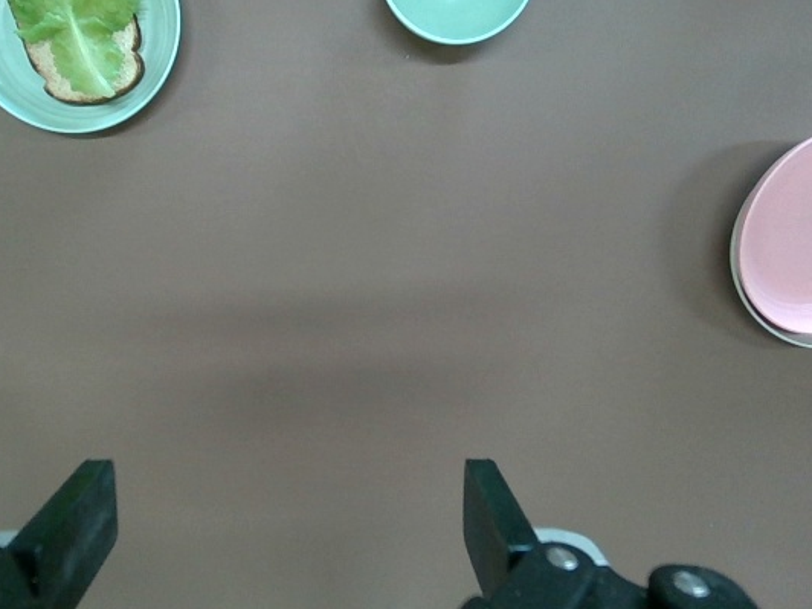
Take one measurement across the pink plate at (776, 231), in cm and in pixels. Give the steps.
Actual size: about 15.1 cm
Edge pixels: (774, 165), (774, 324)
Size in the image = 324 - 165 = 159 px
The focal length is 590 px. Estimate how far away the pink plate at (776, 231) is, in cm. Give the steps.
Distance = focal length * actual size / size in the image = 590 * 15.1 / 159 = 56.0 cm
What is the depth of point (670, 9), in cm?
54.2
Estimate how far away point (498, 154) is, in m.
0.559
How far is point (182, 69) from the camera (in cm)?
55.0
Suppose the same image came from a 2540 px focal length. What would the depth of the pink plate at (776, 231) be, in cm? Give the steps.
Distance = focal length * actual size / size in the image = 2540 * 15.1 / 159 = 241.2 cm
